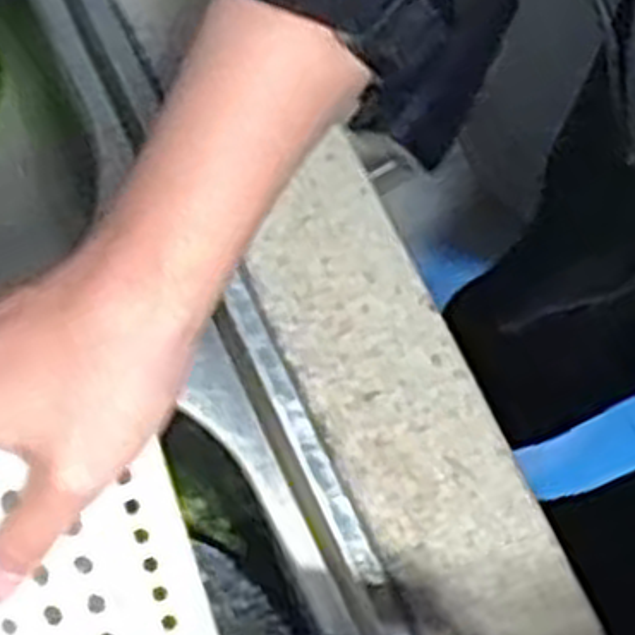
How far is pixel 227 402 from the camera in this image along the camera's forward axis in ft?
1.971

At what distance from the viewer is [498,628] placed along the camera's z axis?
58.7cm

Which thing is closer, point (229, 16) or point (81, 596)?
point (229, 16)

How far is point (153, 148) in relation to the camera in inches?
15.92

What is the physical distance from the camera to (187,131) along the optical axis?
0.394m

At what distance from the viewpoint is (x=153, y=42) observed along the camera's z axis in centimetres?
64.0

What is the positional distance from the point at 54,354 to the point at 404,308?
24.6 cm

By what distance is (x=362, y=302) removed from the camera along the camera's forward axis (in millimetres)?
615

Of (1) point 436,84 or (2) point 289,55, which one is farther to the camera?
(1) point 436,84

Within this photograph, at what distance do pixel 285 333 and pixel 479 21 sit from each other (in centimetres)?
21.1

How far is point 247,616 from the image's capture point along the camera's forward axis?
0.676 m

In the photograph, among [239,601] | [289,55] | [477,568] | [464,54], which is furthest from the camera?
[239,601]

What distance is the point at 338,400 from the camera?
0.602 m

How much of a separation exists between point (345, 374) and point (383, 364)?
1.8 cm

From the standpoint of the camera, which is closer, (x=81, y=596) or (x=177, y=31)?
(x=81, y=596)

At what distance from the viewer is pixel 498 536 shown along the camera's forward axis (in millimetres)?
599

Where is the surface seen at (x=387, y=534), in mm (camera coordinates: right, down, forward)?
(31, 97, 591)

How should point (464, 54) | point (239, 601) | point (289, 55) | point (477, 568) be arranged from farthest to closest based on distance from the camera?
point (239, 601) → point (477, 568) → point (464, 54) → point (289, 55)

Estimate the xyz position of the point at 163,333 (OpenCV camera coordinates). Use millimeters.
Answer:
(-48, 5, 402)

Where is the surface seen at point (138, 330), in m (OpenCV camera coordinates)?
(-0.056, 0.004, 0.401)

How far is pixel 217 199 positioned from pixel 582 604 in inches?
11.70

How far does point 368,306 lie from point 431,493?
0.297ft

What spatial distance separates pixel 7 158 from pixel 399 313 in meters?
0.332
